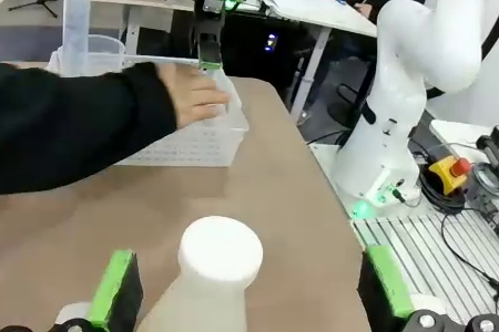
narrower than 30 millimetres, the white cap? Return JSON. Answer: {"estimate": false}
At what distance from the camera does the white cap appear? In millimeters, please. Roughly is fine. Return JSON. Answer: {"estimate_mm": 242}
